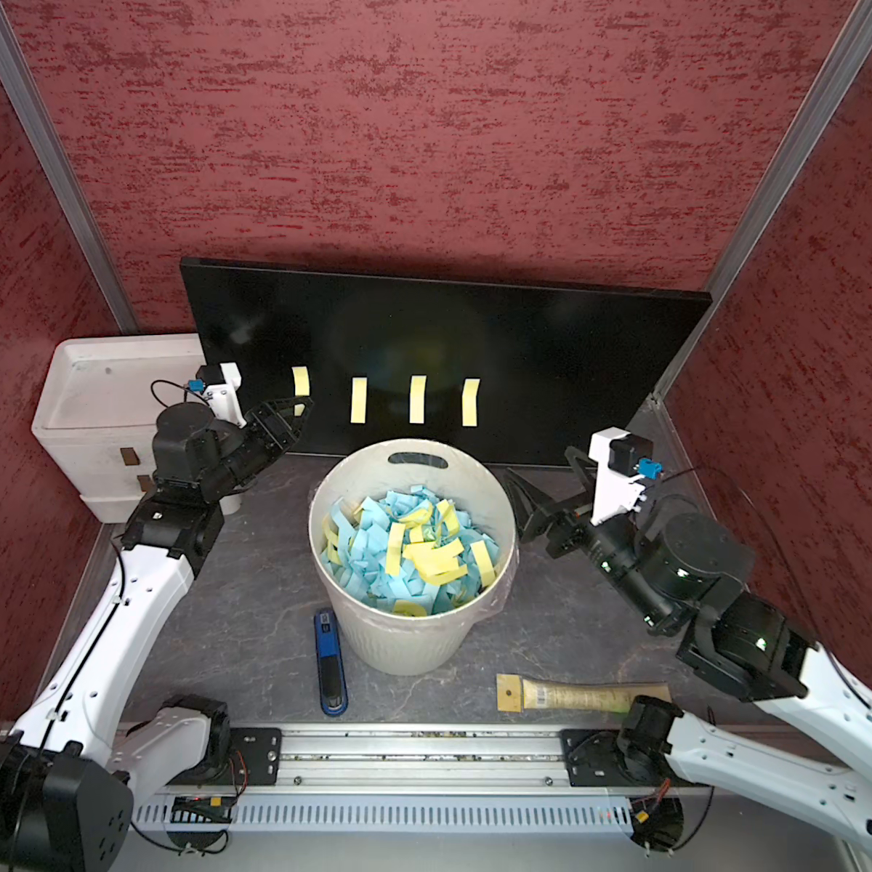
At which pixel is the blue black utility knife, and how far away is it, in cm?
(328, 641), 83.0 cm
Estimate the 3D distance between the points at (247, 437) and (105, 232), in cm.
62.4
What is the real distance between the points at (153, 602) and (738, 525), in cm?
103.0
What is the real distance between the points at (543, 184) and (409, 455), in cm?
53.6
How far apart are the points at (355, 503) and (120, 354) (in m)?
0.496
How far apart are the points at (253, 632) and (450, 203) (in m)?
0.810
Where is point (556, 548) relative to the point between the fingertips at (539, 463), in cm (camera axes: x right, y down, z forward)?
-0.2, 8.3, -7.0
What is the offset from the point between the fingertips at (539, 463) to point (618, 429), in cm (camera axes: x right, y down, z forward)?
4.9, -3.9, -9.5
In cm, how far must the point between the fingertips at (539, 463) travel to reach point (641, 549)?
14.6
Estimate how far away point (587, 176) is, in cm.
89.5
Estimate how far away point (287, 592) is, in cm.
91.7
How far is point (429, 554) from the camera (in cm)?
71.1
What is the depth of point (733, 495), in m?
1.020
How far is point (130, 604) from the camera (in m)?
0.471
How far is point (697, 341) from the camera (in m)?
1.137
